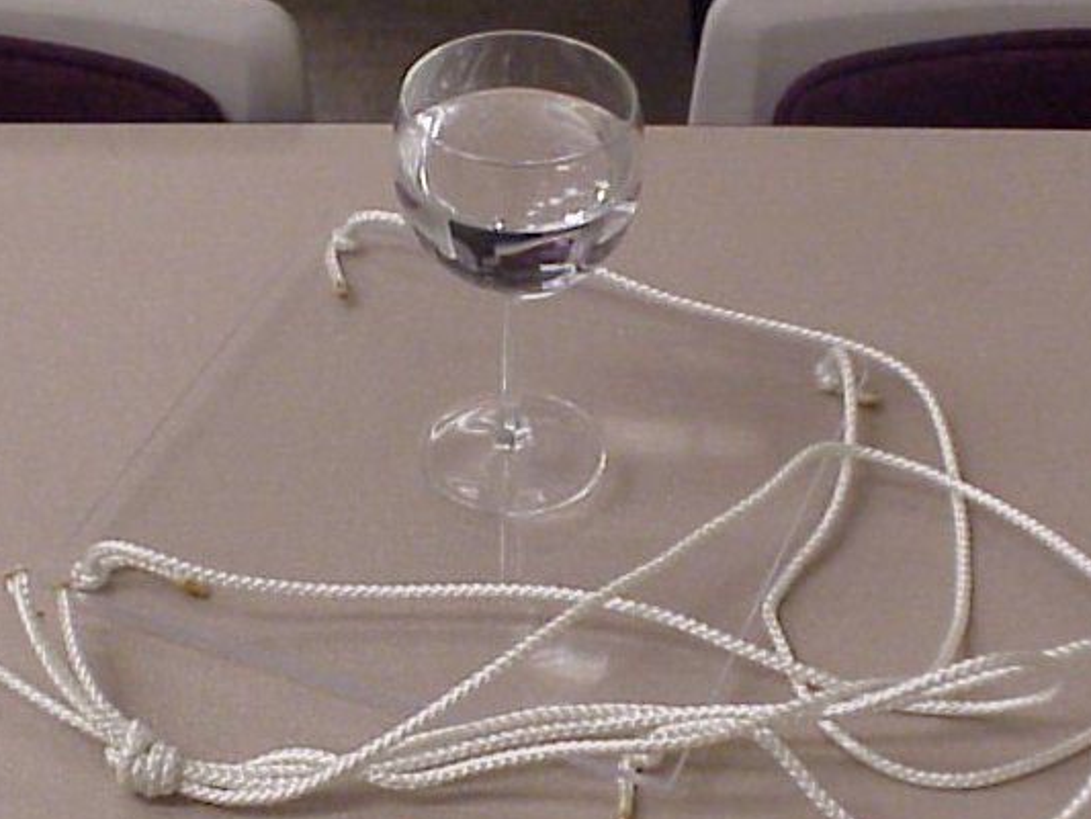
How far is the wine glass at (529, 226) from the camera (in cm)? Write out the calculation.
Edge pixels: (517, 30), (517, 517)
Physical size ~ 20.6 cm
Size in the image = 517 - 30 = 487 px
Focal length ~ 1730 px
Distance from the camera = focal length * physical size / size in the image = 1730 * 20.6 / 487 = 73.2 cm
